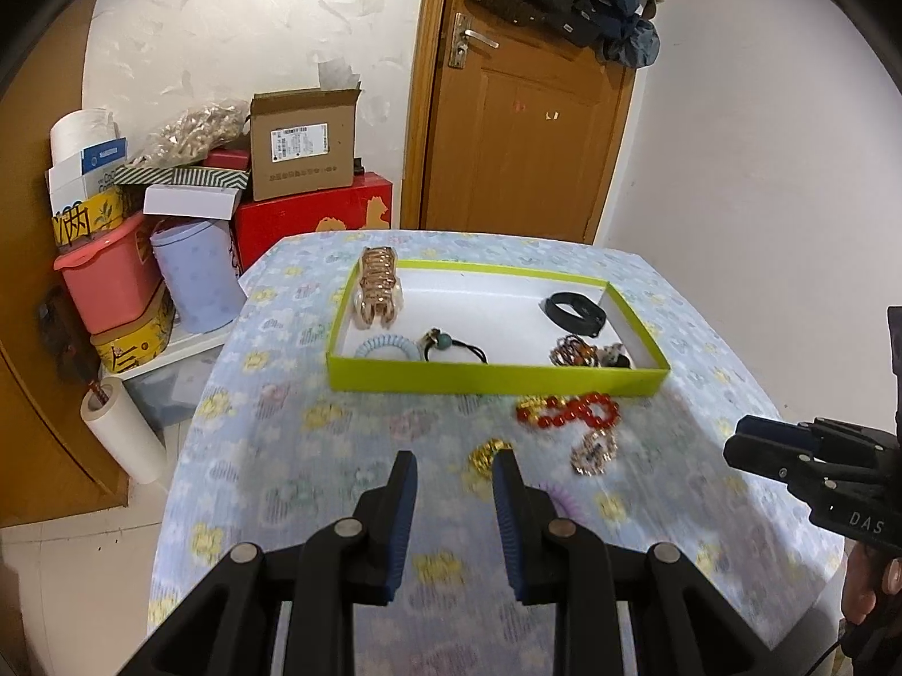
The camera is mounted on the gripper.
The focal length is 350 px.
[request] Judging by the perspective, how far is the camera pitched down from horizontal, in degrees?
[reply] 38°
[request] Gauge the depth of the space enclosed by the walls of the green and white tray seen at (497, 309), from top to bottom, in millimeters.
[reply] 29 mm
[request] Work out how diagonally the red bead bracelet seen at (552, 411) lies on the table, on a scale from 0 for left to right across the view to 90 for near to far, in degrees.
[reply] 6°
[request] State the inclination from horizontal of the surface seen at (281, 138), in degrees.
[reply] 90°
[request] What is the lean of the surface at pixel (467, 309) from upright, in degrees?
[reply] 89°
